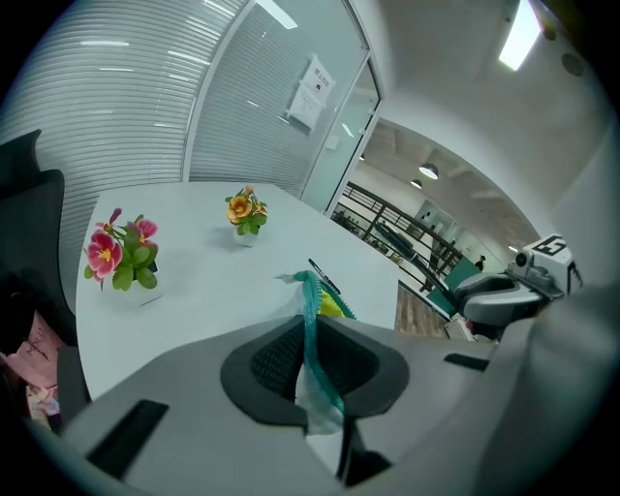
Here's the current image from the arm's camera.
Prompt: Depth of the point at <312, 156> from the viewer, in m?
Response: About 1.235 m.

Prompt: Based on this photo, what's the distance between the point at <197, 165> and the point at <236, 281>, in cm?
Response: About 66.7 cm.

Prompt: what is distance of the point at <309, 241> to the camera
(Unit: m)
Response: About 0.541 m.

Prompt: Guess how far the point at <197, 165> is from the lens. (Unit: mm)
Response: About 559 mm.

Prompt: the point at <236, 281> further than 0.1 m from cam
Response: Yes.

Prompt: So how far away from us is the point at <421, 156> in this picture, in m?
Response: About 3.041 m.

